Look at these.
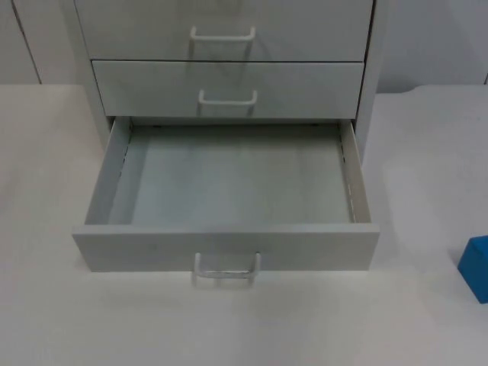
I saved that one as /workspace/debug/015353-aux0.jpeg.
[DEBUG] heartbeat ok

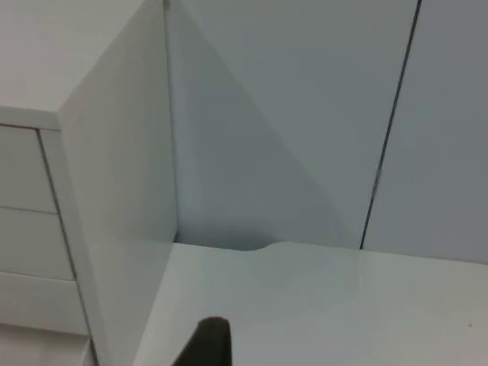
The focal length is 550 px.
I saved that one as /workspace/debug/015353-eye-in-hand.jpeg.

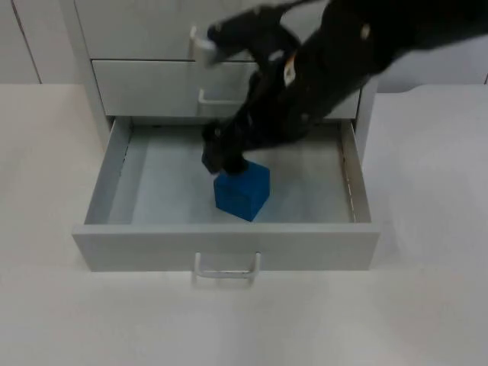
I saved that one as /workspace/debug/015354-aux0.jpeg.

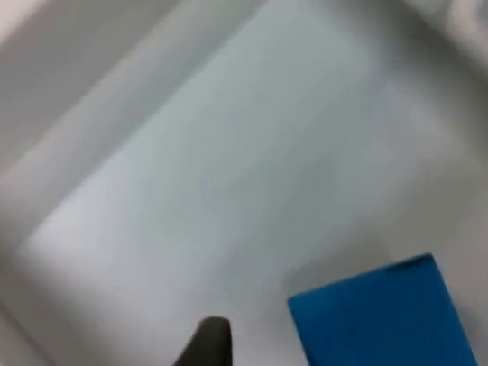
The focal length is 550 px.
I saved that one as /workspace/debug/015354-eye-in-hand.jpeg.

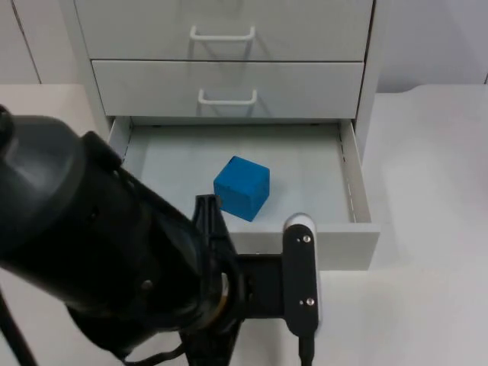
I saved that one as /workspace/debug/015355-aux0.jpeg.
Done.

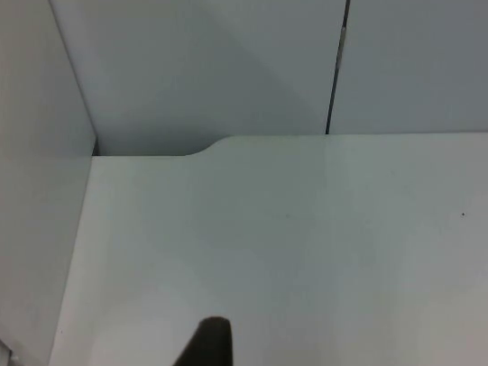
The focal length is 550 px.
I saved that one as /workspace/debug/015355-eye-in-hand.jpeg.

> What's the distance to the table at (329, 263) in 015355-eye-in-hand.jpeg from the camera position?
The camera is 20.2 in from the table at (329, 263) in 015355-eye-in-hand.jpeg.
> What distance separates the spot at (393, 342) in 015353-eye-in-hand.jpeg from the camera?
Maybe 24.7 in.
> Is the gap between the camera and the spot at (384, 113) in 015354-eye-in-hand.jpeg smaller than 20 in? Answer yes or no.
yes
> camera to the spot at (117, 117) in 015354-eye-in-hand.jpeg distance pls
I'd say 9.5 in.
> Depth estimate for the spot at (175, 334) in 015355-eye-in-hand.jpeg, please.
The depth is 18.6 in.
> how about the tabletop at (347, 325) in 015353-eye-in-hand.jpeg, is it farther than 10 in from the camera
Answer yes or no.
yes
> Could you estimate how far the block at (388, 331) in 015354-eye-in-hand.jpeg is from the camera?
Its depth is about 6.3 in.
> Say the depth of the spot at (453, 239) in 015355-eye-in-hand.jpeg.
That's 20.9 in.
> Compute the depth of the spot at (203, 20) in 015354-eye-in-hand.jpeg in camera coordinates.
It's roughly 10.1 in from the lens.
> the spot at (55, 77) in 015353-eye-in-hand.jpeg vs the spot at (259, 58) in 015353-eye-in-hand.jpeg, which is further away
It's the spot at (259, 58) in 015353-eye-in-hand.jpeg.
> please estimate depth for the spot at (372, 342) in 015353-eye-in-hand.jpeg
Approximately 24.6 in.
